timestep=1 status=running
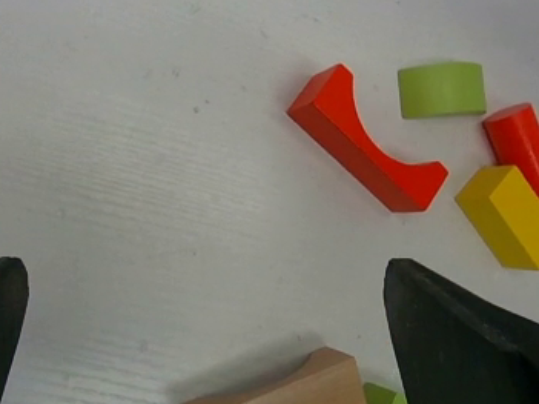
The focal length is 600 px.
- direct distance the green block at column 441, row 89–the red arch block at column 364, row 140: 62 mm
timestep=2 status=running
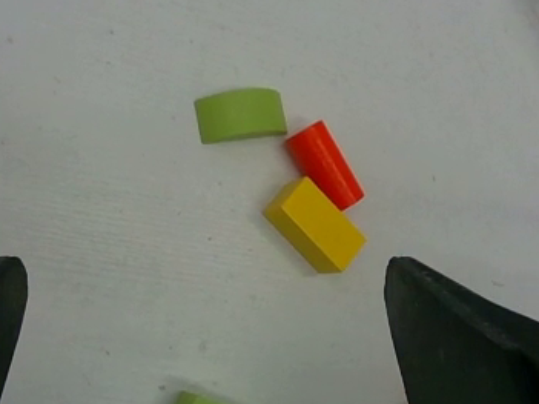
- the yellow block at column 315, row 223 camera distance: 323 mm
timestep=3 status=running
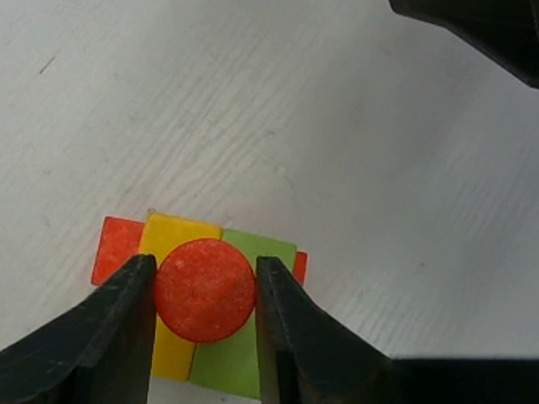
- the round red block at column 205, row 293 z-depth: 144 mm
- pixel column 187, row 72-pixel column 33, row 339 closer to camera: Pixel column 33, row 339
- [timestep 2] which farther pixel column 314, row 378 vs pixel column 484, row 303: Pixel column 314, row 378
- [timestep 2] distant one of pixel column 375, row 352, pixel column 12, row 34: Pixel column 375, row 352
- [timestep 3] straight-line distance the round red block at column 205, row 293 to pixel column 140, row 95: 131 mm
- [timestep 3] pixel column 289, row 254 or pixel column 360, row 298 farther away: Pixel column 360, row 298
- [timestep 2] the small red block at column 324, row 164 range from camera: 335 mm
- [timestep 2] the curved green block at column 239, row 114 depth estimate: 326 mm
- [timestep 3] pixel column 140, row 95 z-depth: 250 mm
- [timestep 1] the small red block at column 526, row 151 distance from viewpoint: 313 mm
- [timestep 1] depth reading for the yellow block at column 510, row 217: 301 mm
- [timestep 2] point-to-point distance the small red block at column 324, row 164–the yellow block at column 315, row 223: 35 mm
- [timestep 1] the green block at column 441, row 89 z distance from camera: 300 mm
